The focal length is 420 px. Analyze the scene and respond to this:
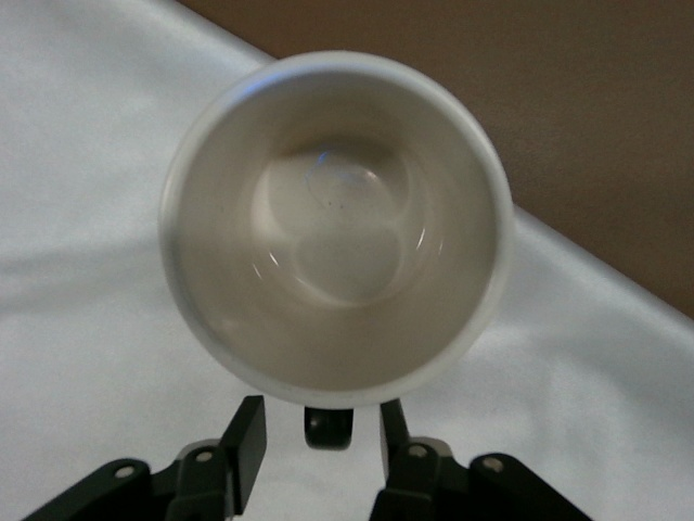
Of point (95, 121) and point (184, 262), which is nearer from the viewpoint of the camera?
point (184, 262)

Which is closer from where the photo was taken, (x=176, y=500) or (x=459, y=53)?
(x=176, y=500)

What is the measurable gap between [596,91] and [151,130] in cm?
22.3

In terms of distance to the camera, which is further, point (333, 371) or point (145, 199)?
point (145, 199)

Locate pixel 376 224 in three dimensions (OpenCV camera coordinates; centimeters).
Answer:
(1.2, -1.7, 18.3)

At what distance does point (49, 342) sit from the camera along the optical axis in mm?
225

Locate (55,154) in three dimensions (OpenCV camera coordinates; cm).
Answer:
(-15.1, -5.5, 21.3)

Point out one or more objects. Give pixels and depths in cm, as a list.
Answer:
- mug (336, 282): 18.5 cm

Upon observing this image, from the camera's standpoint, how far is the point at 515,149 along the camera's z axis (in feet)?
0.684

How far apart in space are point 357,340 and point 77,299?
16.0 cm

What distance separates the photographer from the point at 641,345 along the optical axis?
0.220 meters

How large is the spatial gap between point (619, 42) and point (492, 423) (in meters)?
0.203

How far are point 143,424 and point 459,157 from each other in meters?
0.214

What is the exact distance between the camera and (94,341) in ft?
0.738

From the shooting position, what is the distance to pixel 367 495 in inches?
9.14

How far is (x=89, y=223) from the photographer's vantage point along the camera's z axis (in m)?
0.217

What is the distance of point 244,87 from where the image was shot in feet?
0.435

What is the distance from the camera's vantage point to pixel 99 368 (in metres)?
0.227
